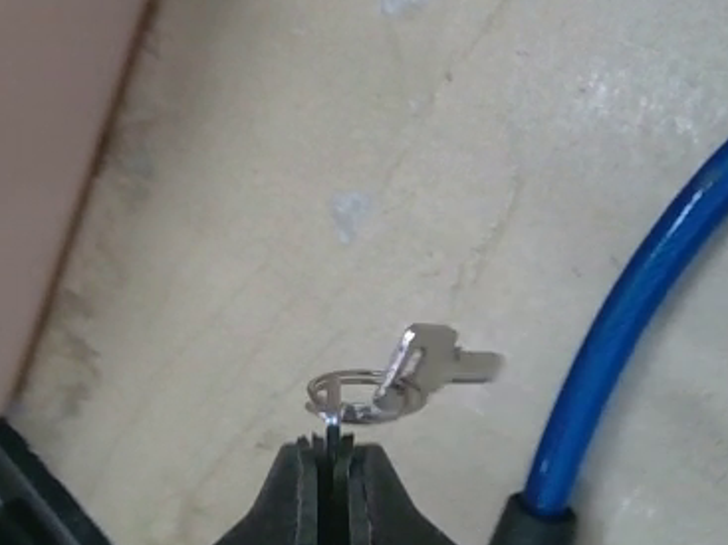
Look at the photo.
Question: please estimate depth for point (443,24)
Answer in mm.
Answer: 260 mm

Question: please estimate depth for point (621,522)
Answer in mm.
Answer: 230 mm

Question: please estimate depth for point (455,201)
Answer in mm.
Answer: 259 mm

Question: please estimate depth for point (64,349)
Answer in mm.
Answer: 376 mm

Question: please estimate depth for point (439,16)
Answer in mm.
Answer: 261 mm

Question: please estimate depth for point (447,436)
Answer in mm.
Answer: 261 mm

